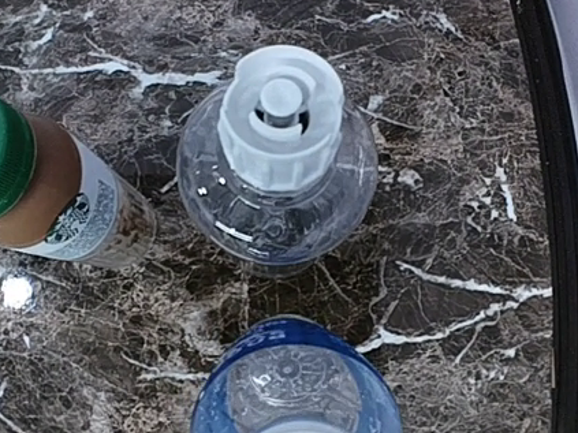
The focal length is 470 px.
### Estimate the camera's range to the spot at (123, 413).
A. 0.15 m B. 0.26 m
B.

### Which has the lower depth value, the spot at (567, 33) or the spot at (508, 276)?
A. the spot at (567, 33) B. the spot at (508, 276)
B.

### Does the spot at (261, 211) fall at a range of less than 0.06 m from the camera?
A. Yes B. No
B.

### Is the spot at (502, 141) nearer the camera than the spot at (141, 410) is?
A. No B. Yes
A.

